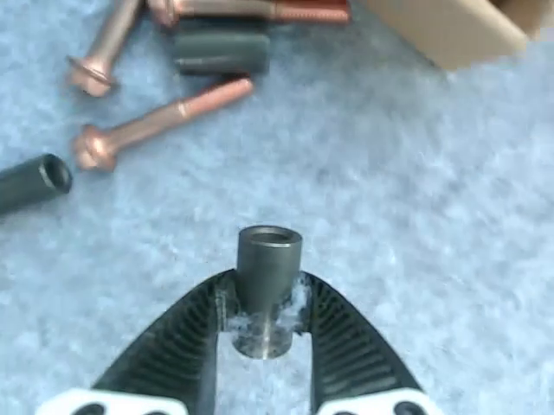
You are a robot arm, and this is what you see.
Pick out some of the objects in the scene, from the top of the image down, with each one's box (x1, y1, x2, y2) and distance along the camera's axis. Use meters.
1. copper bolt: [68, 0, 144, 97]; 0.143 m
2. cardboard box: [364, 0, 553, 70]; 0.125 m
3. copper bolt: [74, 78, 254, 171]; 0.152 m

